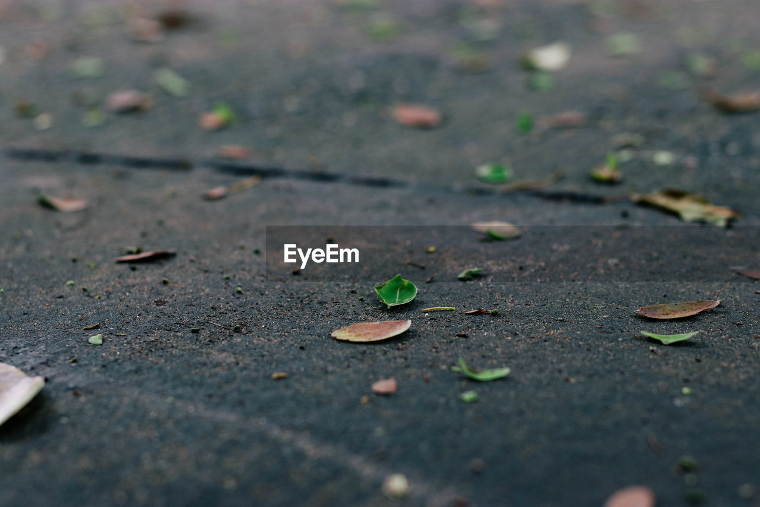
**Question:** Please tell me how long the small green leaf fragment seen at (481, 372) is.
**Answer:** 0.7 inches

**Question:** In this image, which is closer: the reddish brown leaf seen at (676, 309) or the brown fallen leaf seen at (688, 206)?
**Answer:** the reddish brown leaf

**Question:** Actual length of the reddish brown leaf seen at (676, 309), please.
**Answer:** 1.2 inches

